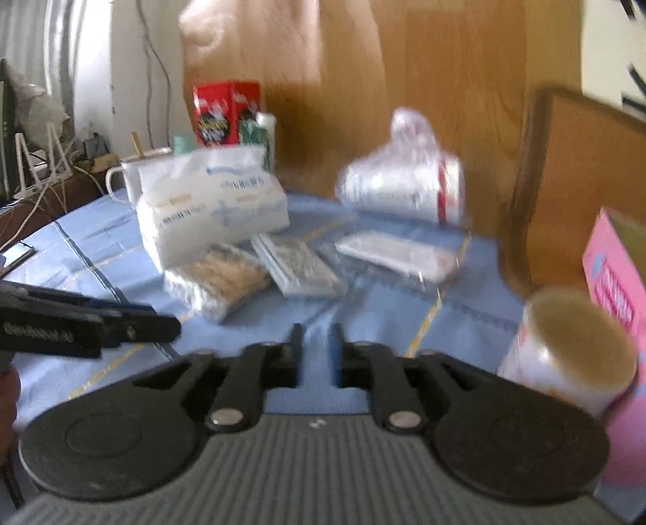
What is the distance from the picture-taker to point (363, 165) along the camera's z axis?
37.6 centimetres

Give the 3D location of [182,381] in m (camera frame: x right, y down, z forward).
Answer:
(-0.035, 0.032, 0.067)

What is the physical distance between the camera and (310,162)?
52.0 cm

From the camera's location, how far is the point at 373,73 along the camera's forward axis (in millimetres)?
393

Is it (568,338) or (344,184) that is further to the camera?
(344,184)

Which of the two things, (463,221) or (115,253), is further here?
(463,221)

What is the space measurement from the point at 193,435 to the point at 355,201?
14.46 inches

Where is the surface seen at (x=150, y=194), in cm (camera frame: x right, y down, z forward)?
(-16.3, -6.2, 25.5)

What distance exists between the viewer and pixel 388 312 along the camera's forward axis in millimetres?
218

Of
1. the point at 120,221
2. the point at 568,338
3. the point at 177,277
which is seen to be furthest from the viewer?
the point at 120,221

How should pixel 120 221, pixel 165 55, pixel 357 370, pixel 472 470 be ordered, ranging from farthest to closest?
pixel 165 55 → pixel 120 221 → pixel 357 370 → pixel 472 470

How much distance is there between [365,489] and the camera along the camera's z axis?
0.123ft

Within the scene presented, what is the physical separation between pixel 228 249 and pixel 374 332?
139 mm

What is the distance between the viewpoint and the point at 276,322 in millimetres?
209

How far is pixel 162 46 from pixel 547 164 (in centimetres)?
86.0

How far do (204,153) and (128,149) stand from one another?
0.545 metres

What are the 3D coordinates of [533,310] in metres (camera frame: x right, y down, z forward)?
(0.120, 0.030, 0.133)

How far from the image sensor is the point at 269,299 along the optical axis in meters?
0.231

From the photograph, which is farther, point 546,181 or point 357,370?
point 546,181

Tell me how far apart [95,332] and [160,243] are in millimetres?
160

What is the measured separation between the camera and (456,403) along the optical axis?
0.055 metres

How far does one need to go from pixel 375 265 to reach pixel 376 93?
0.294 m

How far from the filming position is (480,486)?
3.3 centimetres
